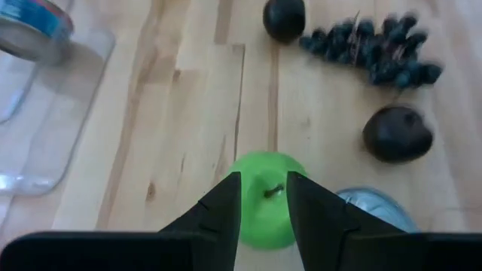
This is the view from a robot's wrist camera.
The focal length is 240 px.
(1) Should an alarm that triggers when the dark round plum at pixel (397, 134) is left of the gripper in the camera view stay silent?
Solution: yes
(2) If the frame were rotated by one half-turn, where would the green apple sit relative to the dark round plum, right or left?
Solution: right
